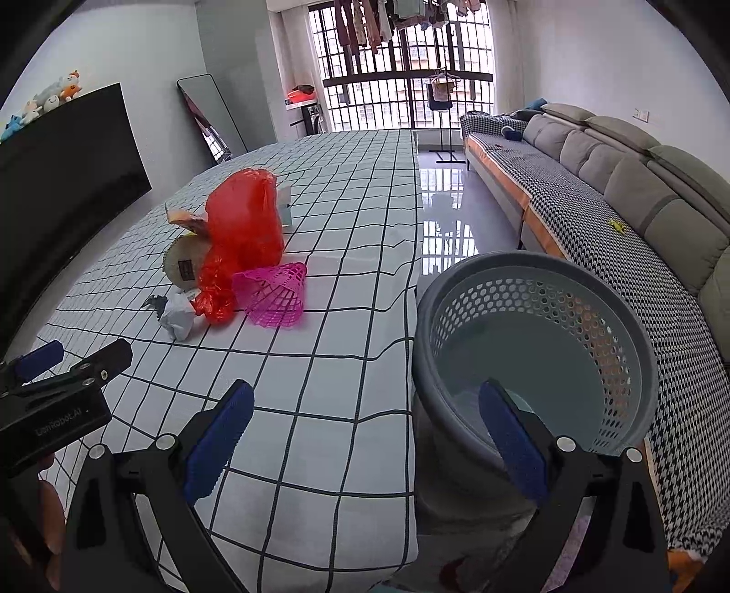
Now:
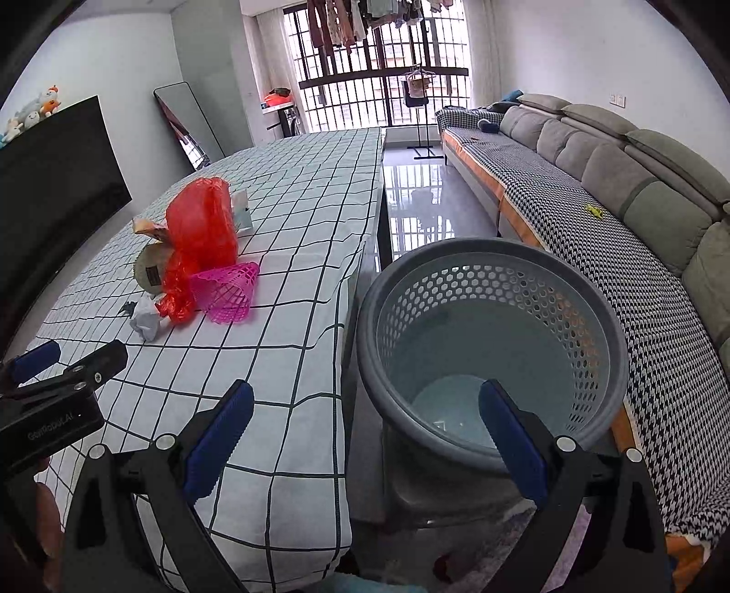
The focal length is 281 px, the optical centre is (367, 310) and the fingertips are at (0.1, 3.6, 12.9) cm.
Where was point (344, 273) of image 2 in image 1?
[406, 283]
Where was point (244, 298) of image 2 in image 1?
[292, 301]
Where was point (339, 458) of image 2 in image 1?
[410, 476]
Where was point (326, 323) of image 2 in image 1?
[393, 335]
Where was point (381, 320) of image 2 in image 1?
[432, 330]
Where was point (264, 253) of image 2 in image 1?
[309, 254]
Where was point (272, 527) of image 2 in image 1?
[339, 549]
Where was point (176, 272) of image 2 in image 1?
[216, 268]
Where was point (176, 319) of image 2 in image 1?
[213, 319]
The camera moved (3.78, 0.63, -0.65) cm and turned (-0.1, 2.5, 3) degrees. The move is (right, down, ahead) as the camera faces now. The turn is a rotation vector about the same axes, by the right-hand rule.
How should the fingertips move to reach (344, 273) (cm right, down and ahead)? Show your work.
In image 1: (406, 283)
Lens distortion: small
With the camera's turn undone = (406, 283) rotated by (0.1, -2.5, -3) degrees = (392, 281)
Parallax in x = 392 - 344 = 48 px
Pixels from centre = 392 - 367 = 25 px
Depth = (focal length * move right - pixels from centre * move ahead) / parallax = (281 * 3.78 - 25 * (-0.65)) / 48 = (1062.18 - (-16.25)) / 48 = 1078.43 / 48 = 22.5 cm
Right of the camera = (x - centre x) * depth / focal length = (344 - 367) * 22.5 / 281 = -1.8 cm
Down from the camera = (y - centre y) * depth / focal length = (273 - 310) * 22.5 / 281 = -3.0 cm
From the fingertips = (right, down, depth) - fingertips = (-1.8, -3.0, 22.5) - (0.1, 3.6, 12.9) = (-1.9, -6.6, 9.6) cm
Would the fingertips close on that exact spot? no
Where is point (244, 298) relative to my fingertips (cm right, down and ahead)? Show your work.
In image 1: (292, 301)
Lens distortion: too large to triangulate
Estimated depth ≈ 22.6 cm
Right of the camera ≈ -10.6 cm
Down from the camera ≈ -1.0 cm
From the fingertips = (right, down, depth) - fingertips = (-10.6, -1.0, 22.6) - (0.1, 3.6, 12.9) = (-10.7, -4.6, 9.7) cm
Would the fingertips close on that exact spot? no
